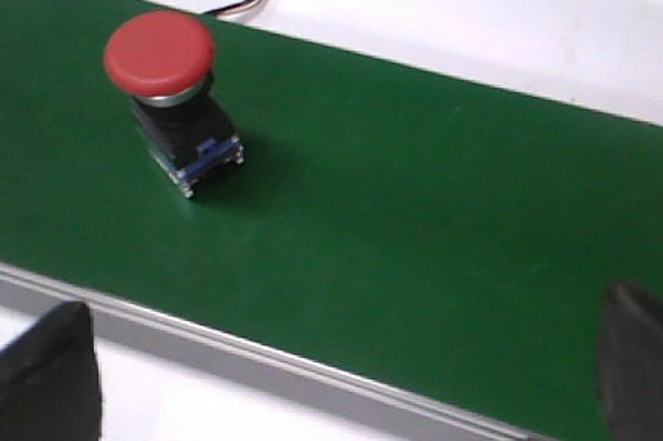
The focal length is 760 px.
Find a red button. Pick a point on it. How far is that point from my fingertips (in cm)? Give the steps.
Where the fingertips would meet: pixel (359, 351), depth ~ 11.7 cm
Red button: pixel (157, 54), depth ~ 25.0 cm
Forward = object depth - fingertip depth = 25.0 - 11.7 = 13.3 cm
Right of the fingertips ~ -6.3 cm
Down from the fingertips ~ -6.1 cm
Straight-line distance = sqrt(forward**2 + right**2 + down**2) = sqrt(13.3**2 + (-6.3)**2 + (-6.1)**2) = 15.9 cm
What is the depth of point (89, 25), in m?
0.369
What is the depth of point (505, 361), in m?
0.279
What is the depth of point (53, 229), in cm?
31.0
